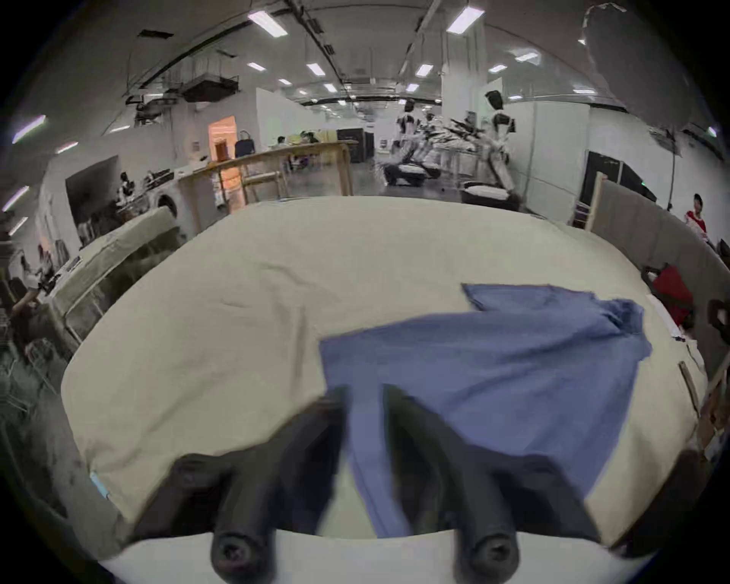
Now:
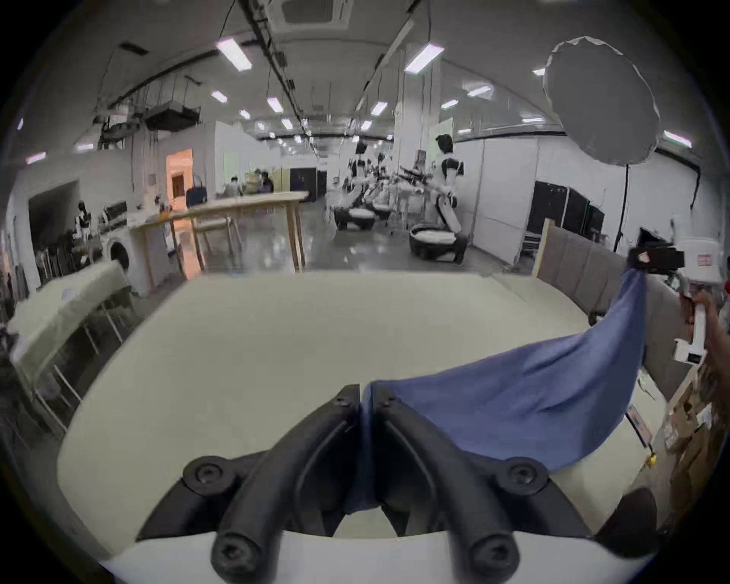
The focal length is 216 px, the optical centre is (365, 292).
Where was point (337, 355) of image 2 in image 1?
[400, 246]
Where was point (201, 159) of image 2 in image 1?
[244, 124]
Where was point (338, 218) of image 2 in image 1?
[388, 174]
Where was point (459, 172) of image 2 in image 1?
[510, 129]
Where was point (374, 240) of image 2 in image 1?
[424, 195]
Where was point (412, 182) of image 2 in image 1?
[463, 137]
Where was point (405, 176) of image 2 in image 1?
[456, 130]
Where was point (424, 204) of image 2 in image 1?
[476, 164]
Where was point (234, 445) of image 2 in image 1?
[276, 315]
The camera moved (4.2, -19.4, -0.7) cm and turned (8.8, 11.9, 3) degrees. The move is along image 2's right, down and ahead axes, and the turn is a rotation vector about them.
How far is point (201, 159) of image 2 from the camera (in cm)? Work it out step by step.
In image 1: (244, 124)
Lens distortion: too large to triangulate
Depth by eye ≈ 433.0 cm
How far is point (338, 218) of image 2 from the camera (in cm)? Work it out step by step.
In image 1: (388, 174)
Lens distortion: too large to triangulate
Depth by eye ≈ 356.6 cm
